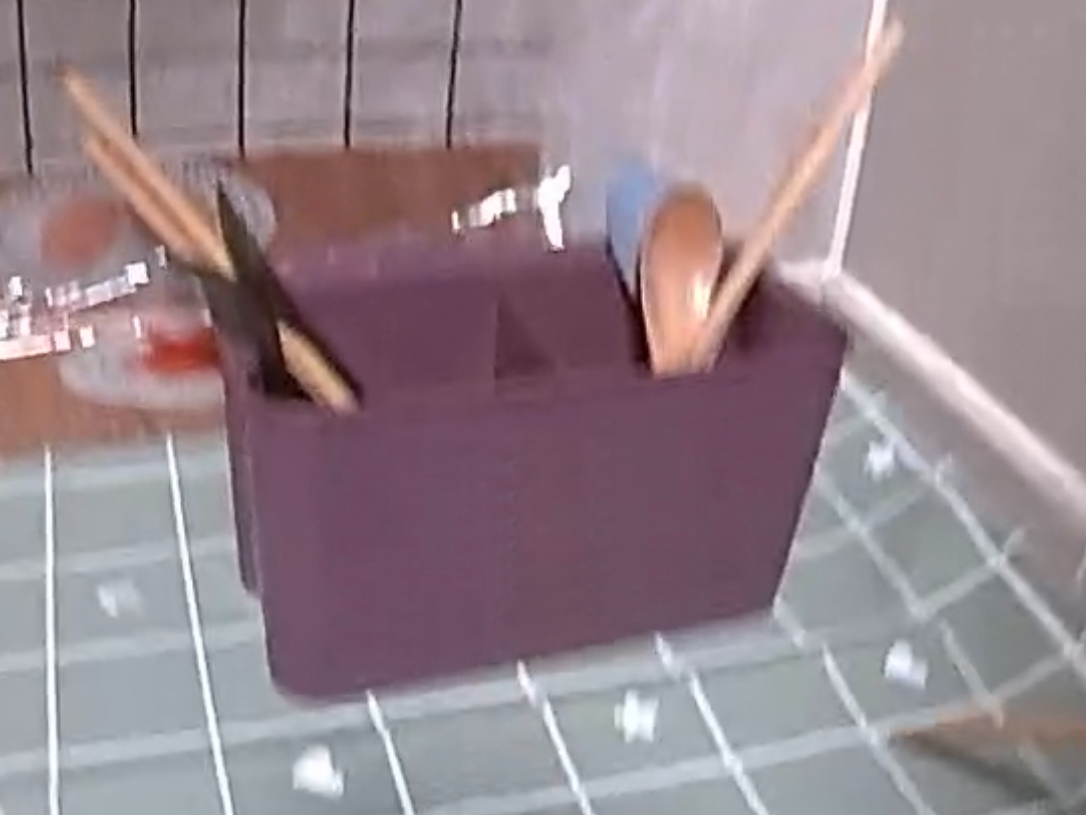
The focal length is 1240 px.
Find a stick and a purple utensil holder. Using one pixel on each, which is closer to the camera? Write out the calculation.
Stick: pixel (824, 141), depth ≈ 39.1 cm
Purple utensil holder: pixel (522, 494), depth ≈ 35.4 cm
Compare the depths: 35.4 < 39.1
Closer: purple utensil holder
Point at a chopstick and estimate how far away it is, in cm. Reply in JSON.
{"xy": [121, 159], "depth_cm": 34.3}
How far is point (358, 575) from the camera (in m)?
0.35
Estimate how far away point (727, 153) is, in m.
0.51
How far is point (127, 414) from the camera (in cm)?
47.1
